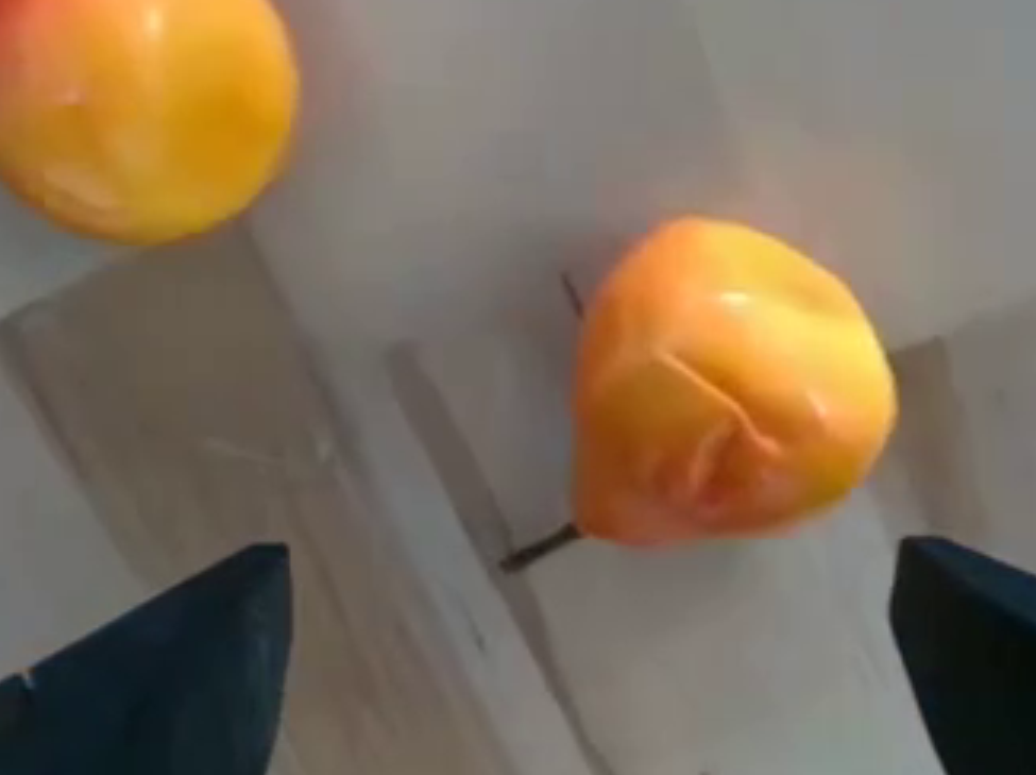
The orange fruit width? about 0.028m
